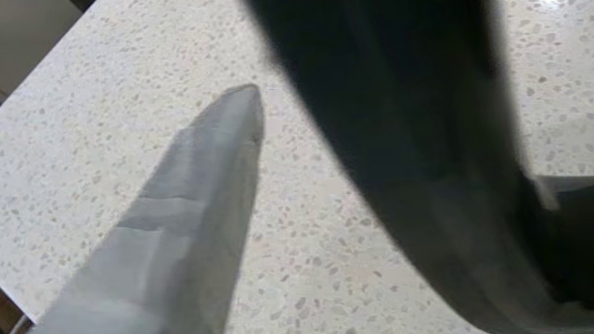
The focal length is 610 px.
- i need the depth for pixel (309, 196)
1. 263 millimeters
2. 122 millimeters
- 1
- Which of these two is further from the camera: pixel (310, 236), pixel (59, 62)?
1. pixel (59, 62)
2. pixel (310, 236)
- 1
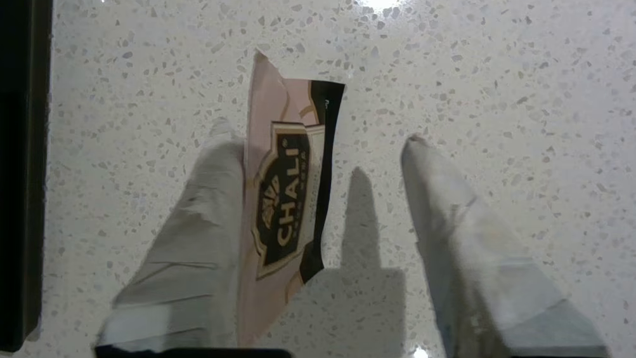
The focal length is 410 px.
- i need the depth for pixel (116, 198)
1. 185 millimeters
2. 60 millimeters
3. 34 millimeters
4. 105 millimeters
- 1
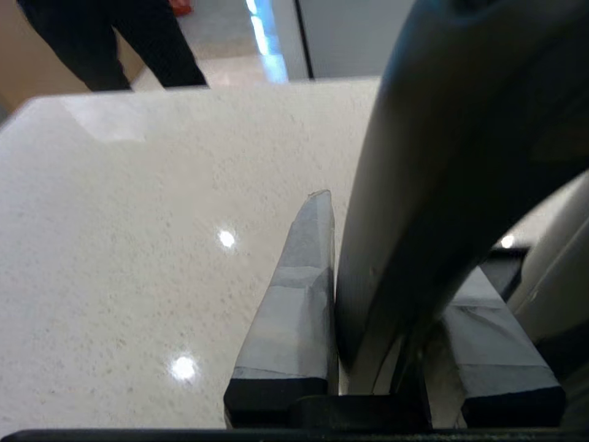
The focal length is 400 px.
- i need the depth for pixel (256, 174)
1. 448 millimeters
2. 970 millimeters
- 1
